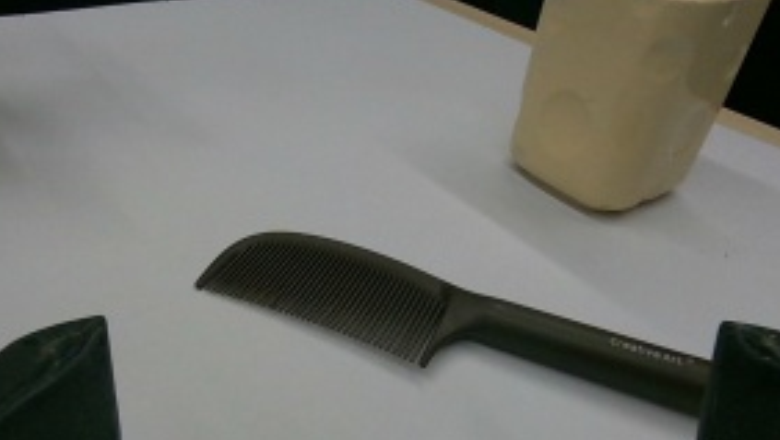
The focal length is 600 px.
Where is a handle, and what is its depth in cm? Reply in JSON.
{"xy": [643, 369], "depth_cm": 21.4}
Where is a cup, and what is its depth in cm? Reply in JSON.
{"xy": [648, 31], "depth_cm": 25.9}
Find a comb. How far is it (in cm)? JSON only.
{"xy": [313, 278], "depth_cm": 25.5}
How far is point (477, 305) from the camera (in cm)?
23.8
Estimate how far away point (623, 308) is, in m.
0.265
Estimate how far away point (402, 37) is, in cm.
52.9
